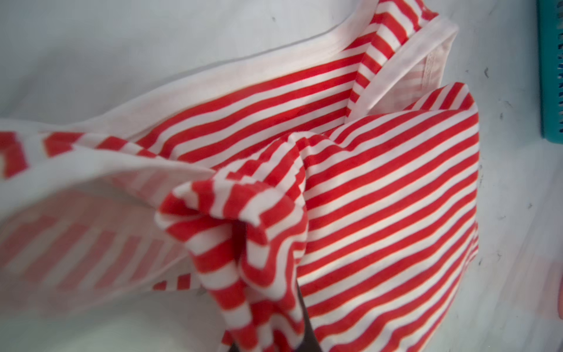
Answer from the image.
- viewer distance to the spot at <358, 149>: 102 mm
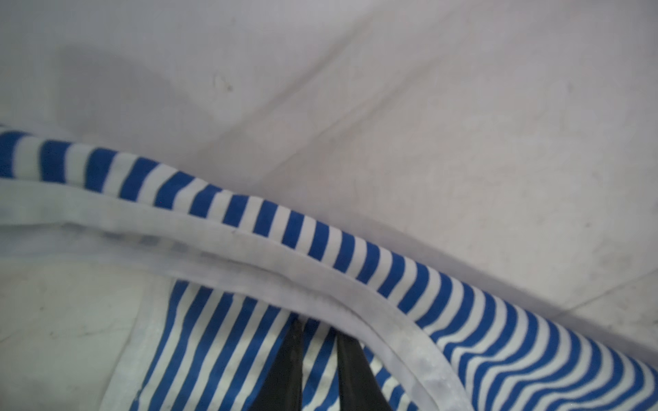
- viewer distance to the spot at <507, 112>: 79 mm
